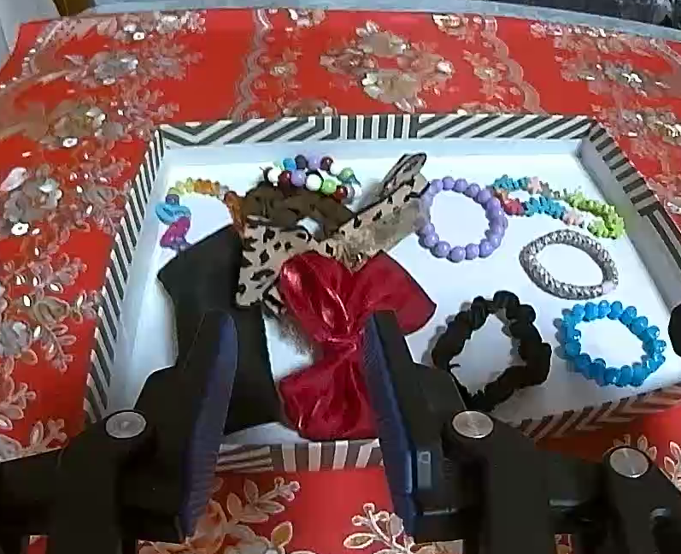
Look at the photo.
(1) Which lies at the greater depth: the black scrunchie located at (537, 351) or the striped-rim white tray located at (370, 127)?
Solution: striped-rim white tray
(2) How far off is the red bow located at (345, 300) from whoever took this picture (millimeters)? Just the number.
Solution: 262
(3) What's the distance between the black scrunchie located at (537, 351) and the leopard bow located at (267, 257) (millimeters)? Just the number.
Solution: 146
